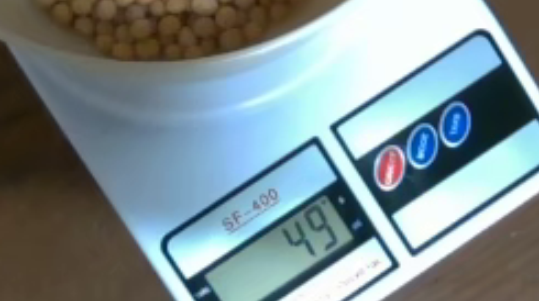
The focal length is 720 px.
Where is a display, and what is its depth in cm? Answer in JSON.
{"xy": [311, 236], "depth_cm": 25.4}
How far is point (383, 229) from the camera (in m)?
0.256
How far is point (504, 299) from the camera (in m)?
0.270
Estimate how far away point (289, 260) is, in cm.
25.3
